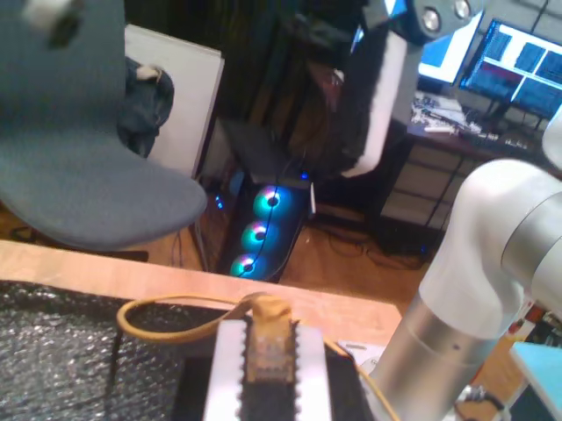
the camera and the grey chair seen at (79, 175) more than 0.6 m apart? Reply YES or NO.
YES
The spot at pixel (147, 198) — depth, in m?
1.32
how much behind the spot at pixel (93, 80) is the spot at pixel (193, 132)
Answer in m.
0.64
Is the distance from the camera to the plug seen at (268, 351) smaller than the distance from the camera to the spot at pixel (275, 26)? Reply YES or NO.
YES
Q: distance between the plug seen at (268, 351) and the grey chair seen at (79, 175), in m?
1.28
Find the distance between the spot at pixel (169, 246) and the spot at pixel (513, 202). Answer in m.
1.50
I want to know how far the spot at pixel (513, 202) is from the camera. Answer in m.
0.45
So how far away from us is the spot at pixel (529, 145) in this picture, in m?
1.98
